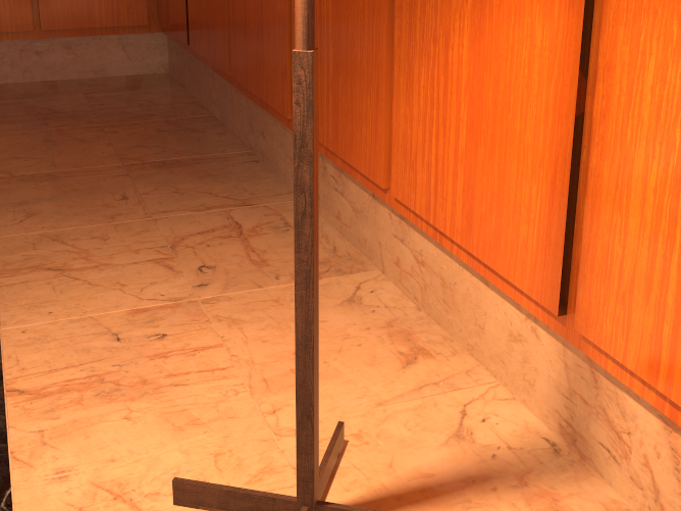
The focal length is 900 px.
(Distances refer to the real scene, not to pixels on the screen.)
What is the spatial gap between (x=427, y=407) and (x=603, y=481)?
1.29 ft

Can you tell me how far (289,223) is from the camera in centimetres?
297

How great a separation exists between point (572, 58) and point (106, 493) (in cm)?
114

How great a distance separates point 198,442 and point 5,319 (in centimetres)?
78

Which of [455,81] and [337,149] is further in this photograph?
[337,149]

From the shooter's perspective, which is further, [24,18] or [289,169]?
[24,18]

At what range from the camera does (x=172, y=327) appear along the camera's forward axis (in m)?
2.29

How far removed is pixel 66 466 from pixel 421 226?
3.25 ft

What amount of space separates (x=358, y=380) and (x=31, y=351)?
787mm

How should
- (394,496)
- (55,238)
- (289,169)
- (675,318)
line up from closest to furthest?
(675,318) < (394,496) < (55,238) < (289,169)

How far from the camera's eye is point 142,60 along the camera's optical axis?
519 centimetres

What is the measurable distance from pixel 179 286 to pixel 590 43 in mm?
1391

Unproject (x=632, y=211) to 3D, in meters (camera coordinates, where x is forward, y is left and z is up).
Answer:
(1.46, -0.47, 0.07)

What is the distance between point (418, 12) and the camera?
6.74 feet

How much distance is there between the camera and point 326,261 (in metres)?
2.69

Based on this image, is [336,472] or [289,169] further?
[289,169]

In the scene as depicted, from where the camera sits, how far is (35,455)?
1.80 metres

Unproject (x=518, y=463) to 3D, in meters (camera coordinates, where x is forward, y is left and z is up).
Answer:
(1.79, -0.34, -0.40)

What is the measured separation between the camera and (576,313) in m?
1.65

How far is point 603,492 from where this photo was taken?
1712 millimetres

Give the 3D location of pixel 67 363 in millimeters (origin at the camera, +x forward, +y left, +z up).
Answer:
(2128, 633, -249)

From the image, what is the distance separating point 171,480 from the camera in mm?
1733

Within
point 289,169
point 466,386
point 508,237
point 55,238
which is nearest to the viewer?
point 508,237
